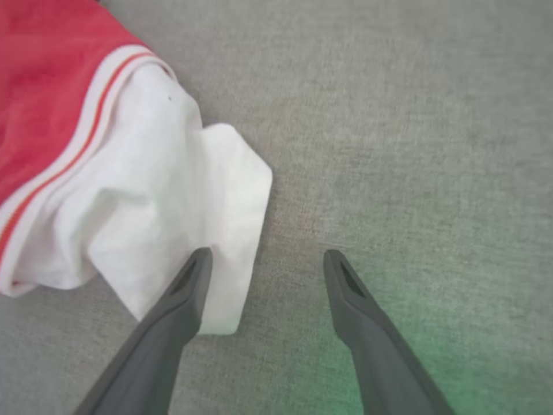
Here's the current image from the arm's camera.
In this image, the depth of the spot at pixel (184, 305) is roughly 3.2 inches.
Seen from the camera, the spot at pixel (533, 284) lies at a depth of 3.8 inches.
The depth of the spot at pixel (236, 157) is 4.4 inches.
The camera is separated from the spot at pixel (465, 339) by 3.8 inches.
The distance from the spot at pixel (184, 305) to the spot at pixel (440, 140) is 4.5 inches.
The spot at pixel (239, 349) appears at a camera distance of 4.3 inches.
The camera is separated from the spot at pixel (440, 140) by 4.7 inches.
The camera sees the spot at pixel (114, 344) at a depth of 4.7 inches.
